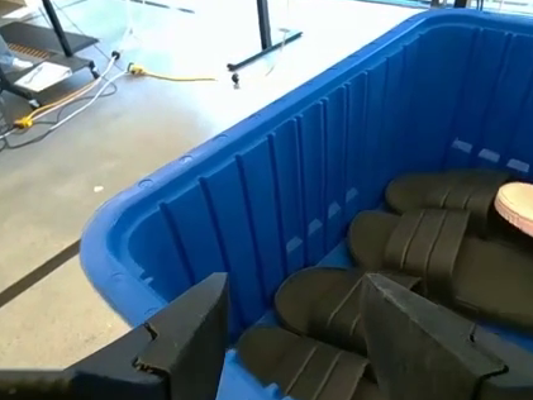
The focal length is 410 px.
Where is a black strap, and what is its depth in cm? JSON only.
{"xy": [336, 329], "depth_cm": 33.6}
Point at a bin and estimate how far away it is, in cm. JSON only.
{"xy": [476, 90], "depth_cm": 45.0}
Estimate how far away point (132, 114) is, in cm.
259.8
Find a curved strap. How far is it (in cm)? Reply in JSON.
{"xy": [423, 246], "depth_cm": 38.5}
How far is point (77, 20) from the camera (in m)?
4.131
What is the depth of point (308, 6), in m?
3.797
